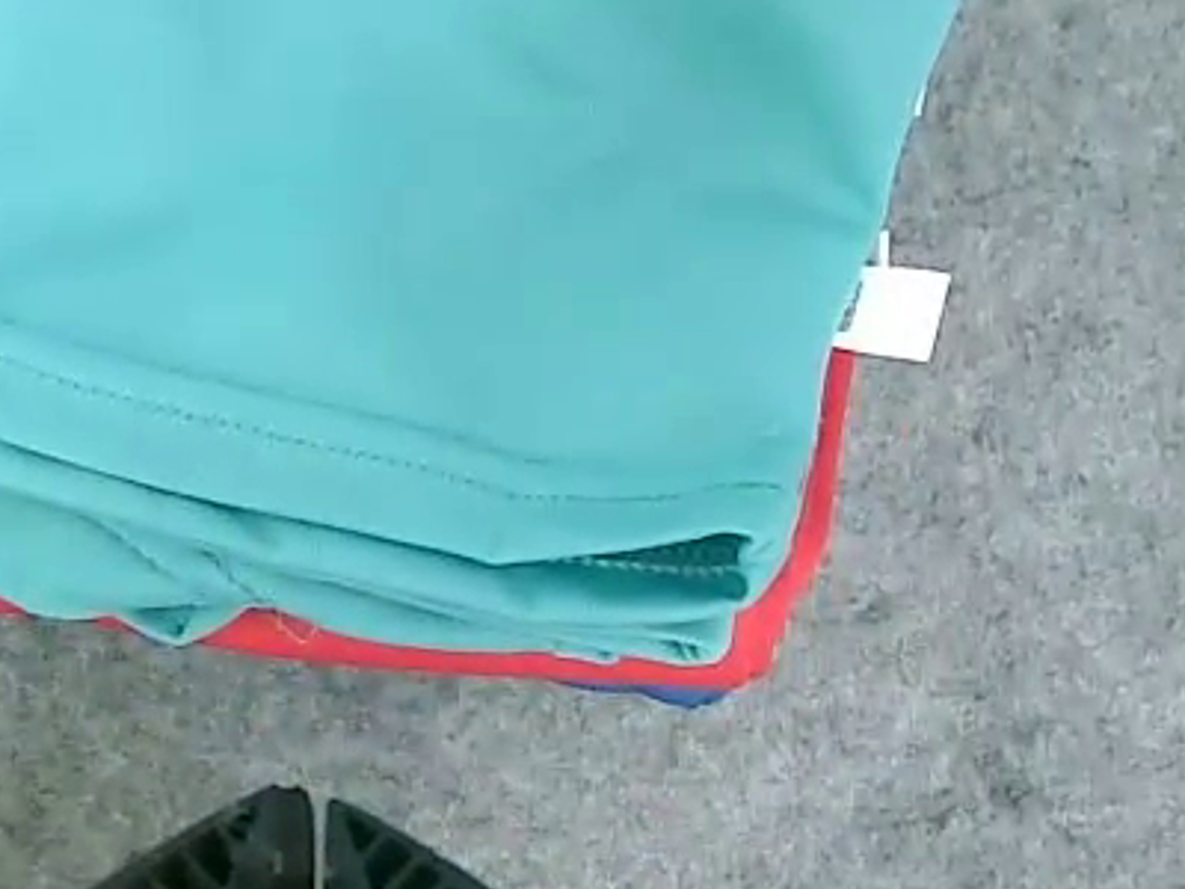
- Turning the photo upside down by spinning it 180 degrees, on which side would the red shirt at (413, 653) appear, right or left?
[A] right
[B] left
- A
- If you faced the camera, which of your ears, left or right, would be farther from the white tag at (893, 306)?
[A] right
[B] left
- A
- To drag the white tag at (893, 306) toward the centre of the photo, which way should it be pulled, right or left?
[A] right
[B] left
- B
